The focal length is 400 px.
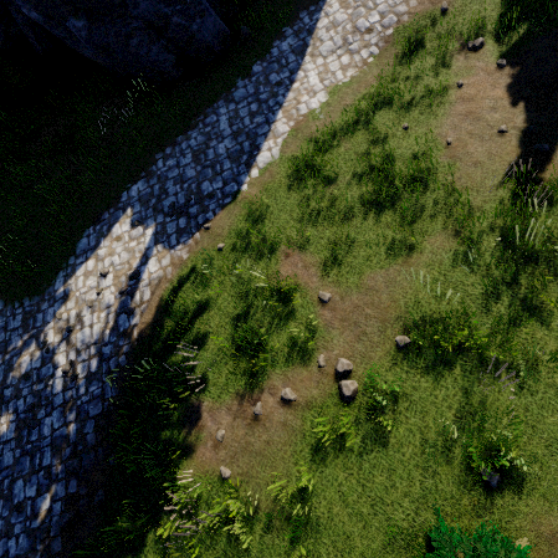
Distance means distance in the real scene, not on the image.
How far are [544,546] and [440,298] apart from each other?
3.77 meters

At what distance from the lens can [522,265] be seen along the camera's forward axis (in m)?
7.07

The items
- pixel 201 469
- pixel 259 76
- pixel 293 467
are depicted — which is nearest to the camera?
pixel 293 467

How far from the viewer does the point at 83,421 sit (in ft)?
28.9

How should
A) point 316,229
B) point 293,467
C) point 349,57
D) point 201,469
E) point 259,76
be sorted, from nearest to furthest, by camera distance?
point 293,467 → point 201,469 → point 316,229 → point 349,57 → point 259,76

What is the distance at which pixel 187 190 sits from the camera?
1052 centimetres

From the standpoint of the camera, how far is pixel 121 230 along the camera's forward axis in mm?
10731

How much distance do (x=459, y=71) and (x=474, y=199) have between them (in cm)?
364

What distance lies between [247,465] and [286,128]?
7883 mm

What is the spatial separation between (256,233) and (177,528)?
19.5 feet

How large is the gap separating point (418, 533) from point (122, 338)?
6.96 metres

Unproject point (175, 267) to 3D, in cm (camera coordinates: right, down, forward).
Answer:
(-249, -31, 963)

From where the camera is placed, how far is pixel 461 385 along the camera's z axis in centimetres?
669

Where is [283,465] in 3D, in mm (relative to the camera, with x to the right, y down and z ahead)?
(89, 3212, 7142)

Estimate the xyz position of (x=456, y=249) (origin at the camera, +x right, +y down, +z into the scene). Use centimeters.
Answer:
(342, -60, 757)

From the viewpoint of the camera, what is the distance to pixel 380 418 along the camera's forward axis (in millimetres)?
6795

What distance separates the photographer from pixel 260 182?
9.81 meters

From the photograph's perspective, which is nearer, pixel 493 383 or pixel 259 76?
pixel 493 383

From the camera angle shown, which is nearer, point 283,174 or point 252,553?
point 252,553

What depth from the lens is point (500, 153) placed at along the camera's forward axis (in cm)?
802

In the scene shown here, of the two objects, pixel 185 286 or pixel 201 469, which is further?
pixel 185 286

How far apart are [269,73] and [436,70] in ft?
15.3

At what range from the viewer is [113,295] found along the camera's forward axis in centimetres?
993
